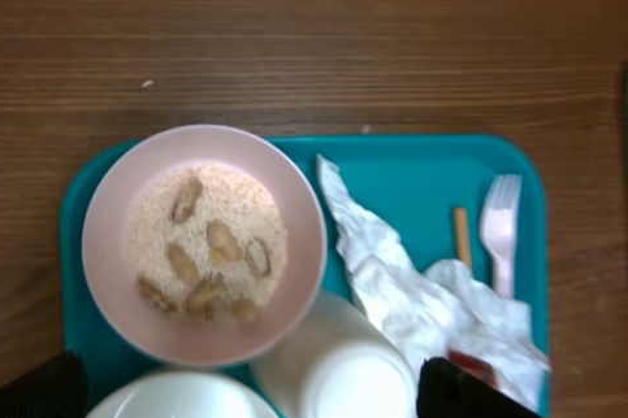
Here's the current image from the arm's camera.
Query: Please say distance from gripper finger tip until the bowl located at x=189, y=342. [cm] Roughly is fine. Spell it out.
Result: Fourteen centimetres
Query: Say whether the fork located at x=497, y=231 is less than 10 centimetres from the pincer tips.
Result: No
Query: By how much should the gripper move forward to bring its tips level with the napkin located at x=437, y=312, in cm? Roughly is fine. Spell it out.
Result: Thirteen centimetres
Query: Left or right: where is the napkin located at x=437, y=312 relative to the jaws?
Result: Right
